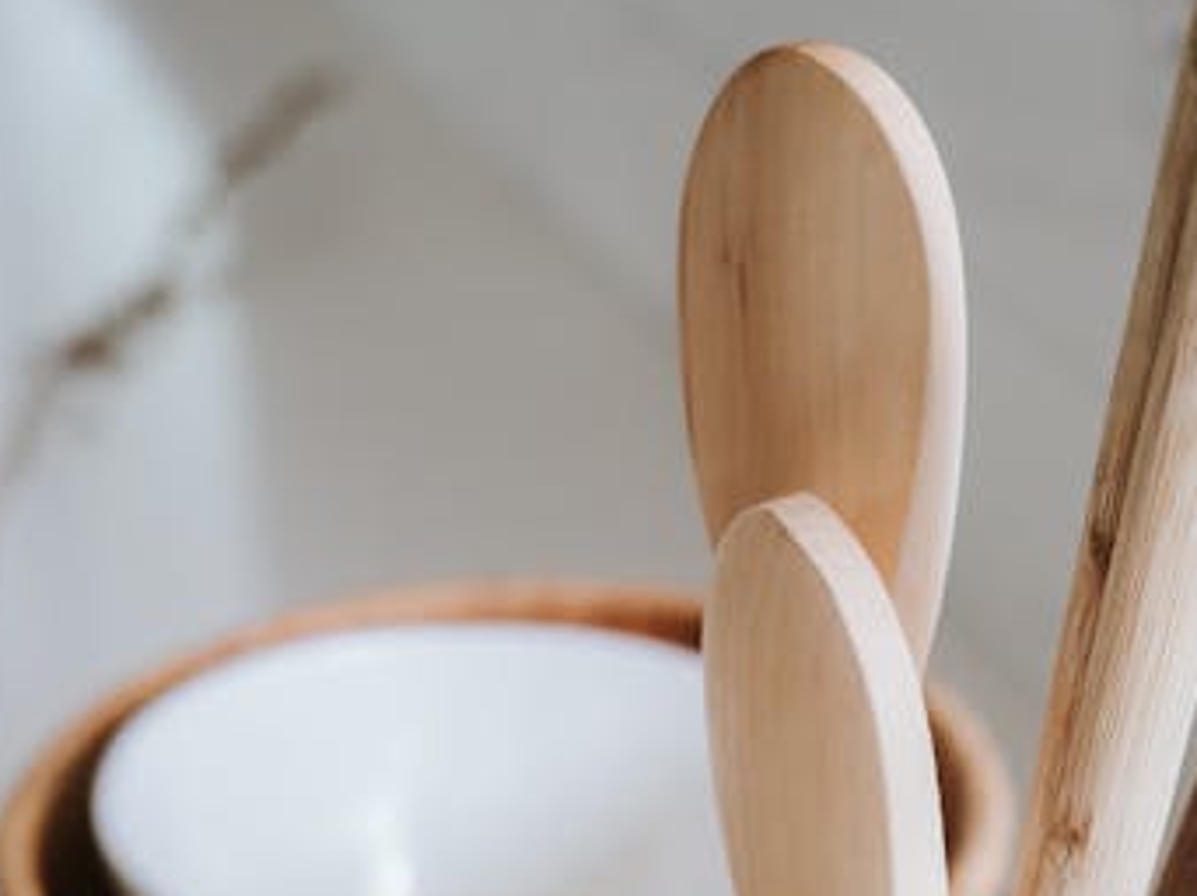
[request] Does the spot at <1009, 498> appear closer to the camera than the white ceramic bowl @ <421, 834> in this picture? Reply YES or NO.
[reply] NO
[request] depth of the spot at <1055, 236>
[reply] around 112.0 cm
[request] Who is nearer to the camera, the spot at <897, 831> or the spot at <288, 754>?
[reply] the spot at <897, 831>
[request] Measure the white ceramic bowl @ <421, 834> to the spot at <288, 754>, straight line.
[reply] around 3.3 cm
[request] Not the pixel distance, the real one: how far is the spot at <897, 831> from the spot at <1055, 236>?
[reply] around 48.3 cm
